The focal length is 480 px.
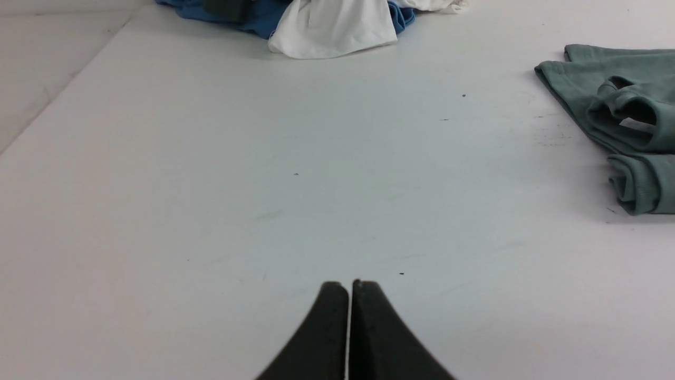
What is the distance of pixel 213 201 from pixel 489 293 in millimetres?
203

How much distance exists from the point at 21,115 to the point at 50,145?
3.64 inches

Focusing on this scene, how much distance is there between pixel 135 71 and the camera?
53.8 cm

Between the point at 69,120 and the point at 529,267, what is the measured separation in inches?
16.86

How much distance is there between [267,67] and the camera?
525mm

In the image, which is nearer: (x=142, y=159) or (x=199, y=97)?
(x=142, y=159)

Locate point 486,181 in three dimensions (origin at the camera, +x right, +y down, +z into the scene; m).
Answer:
(0.108, -0.011, 0.351)

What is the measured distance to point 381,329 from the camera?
90 mm

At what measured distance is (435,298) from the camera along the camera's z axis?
274 millimetres

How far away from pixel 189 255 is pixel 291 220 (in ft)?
0.233

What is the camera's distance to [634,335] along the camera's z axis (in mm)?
248

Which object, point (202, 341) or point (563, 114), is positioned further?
point (563, 114)

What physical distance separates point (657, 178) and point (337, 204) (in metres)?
0.206

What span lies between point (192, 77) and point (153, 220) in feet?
0.754

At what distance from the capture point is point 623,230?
0.305 m

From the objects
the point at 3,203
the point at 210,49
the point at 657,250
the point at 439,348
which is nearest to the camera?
the point at 439,348

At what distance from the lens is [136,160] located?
1.316 feet

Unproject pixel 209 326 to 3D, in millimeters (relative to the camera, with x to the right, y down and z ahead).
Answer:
(-74, 74, 269)

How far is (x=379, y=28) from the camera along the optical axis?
1.752 feet

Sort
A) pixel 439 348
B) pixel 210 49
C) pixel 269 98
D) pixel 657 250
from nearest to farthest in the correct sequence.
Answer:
pixel 439 348 < pixel 657 250 < pixel 269 98 < pixel 210 49

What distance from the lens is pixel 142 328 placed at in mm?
271

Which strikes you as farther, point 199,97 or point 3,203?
point 199,97

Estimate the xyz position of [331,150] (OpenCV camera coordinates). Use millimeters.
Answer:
(-7, -38, 393)
